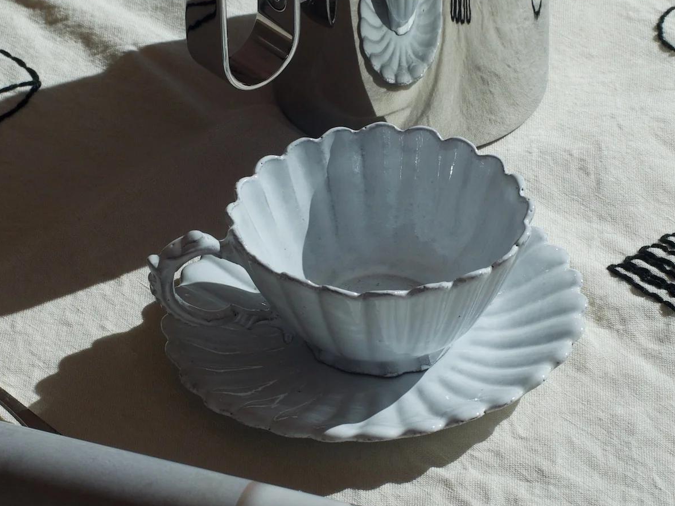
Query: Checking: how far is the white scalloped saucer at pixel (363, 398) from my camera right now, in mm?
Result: It's about 745 mm away.
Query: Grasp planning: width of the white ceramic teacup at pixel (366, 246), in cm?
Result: That'd be about 8.3 cm.
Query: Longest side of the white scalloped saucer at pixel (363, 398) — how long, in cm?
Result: I make the white scalloped saucer at pixel (363, 398) about 13.1 cm.
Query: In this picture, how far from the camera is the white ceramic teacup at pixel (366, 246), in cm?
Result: Estimated at 78.4 cm.
